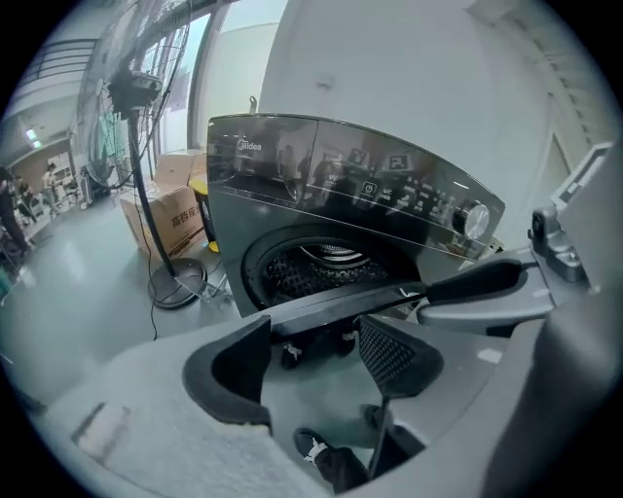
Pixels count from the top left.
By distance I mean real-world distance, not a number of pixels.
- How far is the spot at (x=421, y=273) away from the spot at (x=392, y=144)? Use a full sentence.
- The distance from the spot at (x=421, y=273) to the spot at (x=392, y=144) is 24.5 cm.
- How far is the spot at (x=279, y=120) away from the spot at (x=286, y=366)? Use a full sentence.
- The distance from the spot at (x=279, y=120) to the spot at (x=286, y=366) is 82.1 cm.
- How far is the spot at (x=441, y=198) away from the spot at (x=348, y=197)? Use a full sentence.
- The distance from the spot at (x=441, y=198) to the spot at (x=348, y=197) is 14.6 cm.
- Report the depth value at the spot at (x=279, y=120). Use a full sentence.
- The camera sees the spot at (x=279, y=120) at a depth of 16.6 cm.
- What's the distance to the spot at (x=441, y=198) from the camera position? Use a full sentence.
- In this image, the depth of the spot at (x=441, y=198) is roughly 17.5 cm.
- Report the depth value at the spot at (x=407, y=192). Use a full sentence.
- From the lens, the spot at (x=407, y=192) is about 18.2 cm away.
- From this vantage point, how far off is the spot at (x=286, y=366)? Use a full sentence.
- Relative to the camera, the spot at (x=286, y=366) sits at a depth of 55.3 cm.
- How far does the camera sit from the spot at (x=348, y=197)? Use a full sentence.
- From the lens, the spot at (x=348, y=197) is about 20.6 cm away.
